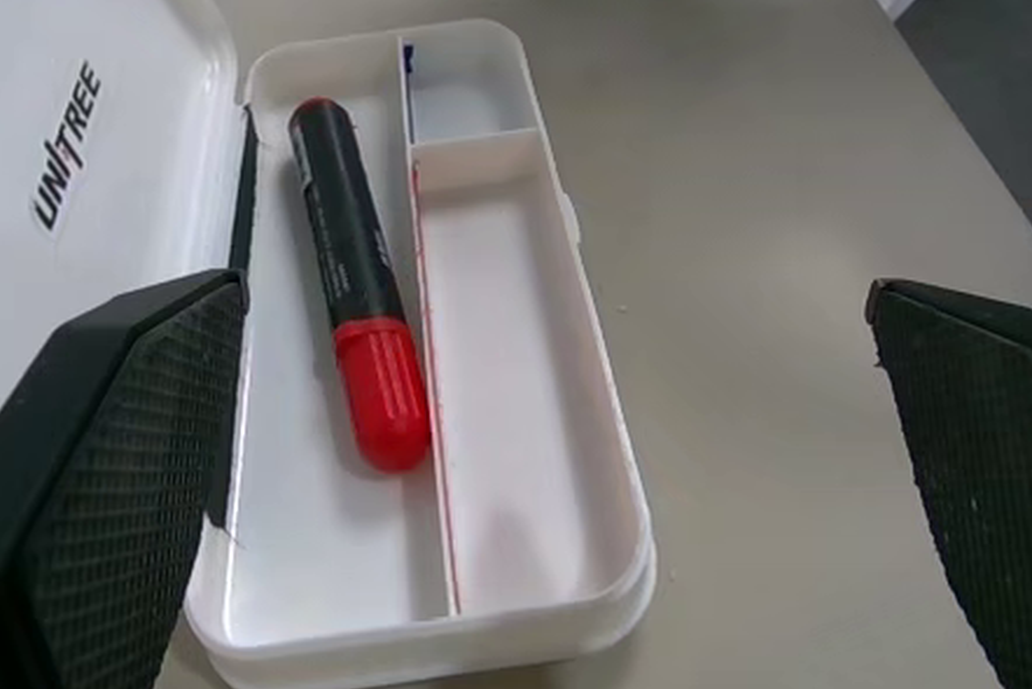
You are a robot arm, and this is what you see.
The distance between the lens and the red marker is 0.203 metres.
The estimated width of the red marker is 0.016 metres.
